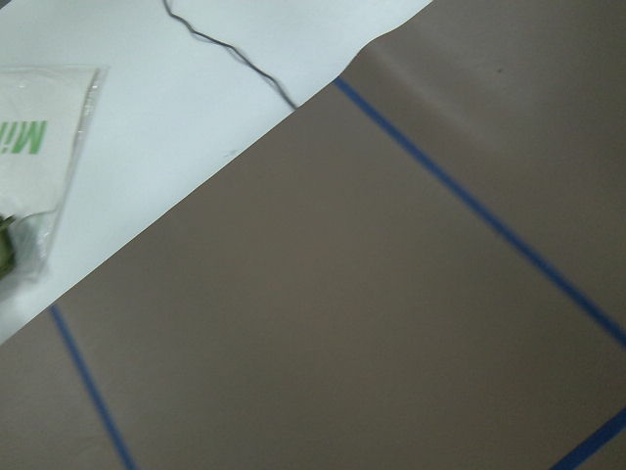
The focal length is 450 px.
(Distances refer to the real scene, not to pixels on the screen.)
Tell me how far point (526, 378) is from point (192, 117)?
545 millimetres

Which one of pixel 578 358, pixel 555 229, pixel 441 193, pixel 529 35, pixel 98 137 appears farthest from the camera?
pixel 98 137

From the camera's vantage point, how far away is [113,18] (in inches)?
30.62

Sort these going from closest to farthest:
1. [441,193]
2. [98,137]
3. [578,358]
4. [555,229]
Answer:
[578,358] → [555,229] → [441,193] → [98,137]

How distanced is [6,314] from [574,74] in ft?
2.469

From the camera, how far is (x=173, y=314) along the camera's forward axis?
453mm

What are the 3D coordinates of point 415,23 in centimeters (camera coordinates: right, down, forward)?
(11.0, -23.2, 49.1)

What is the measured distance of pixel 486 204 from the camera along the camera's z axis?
410mm

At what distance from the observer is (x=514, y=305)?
1.236 ft

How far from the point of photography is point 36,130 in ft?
2.408

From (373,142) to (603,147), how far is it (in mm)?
205

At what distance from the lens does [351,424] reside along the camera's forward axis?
14.93 inches

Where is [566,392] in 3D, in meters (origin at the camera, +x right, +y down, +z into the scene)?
(0.194, 0.118, 0.347)

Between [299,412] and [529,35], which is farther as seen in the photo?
[529,35]

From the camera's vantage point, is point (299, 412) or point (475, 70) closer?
point (299, 412)

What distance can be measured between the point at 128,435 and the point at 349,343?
22.6 centimetres

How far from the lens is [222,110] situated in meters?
0.657

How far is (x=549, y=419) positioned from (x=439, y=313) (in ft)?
0.366

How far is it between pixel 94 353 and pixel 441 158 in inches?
15.60

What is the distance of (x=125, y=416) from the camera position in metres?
0.431

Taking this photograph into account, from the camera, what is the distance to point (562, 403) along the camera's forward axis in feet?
1.133

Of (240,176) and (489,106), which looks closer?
(489,106)

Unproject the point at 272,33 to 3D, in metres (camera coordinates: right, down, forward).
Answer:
(-0.061, -0.304, 0.679)
